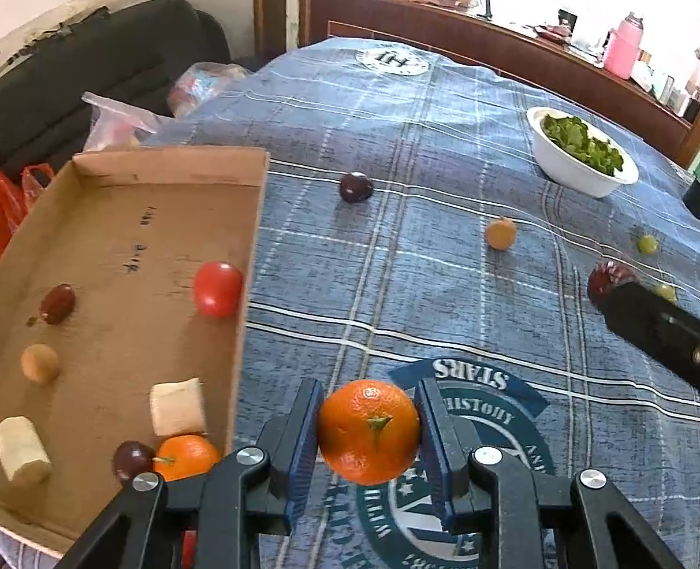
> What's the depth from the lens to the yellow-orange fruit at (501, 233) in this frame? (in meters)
~0.260 m
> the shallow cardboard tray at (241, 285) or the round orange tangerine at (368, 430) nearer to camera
the round orange tangerine
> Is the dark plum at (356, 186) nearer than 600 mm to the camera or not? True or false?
true
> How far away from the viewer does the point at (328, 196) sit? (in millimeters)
~297 mm
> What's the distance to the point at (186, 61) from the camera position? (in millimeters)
~907 mm
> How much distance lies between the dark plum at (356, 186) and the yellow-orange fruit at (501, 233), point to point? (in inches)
~4.8 in
